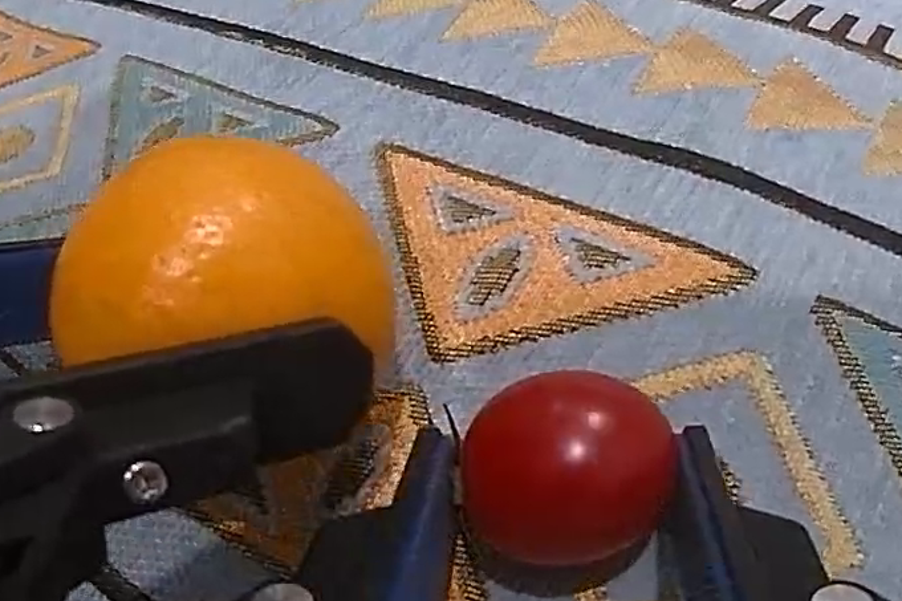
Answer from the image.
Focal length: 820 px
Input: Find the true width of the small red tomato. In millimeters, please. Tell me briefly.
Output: Looks like 30 mm.
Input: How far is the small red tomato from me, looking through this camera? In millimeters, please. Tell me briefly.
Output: The depth is 106 mm.
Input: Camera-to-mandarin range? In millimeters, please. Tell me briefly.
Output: That's 104 mm.
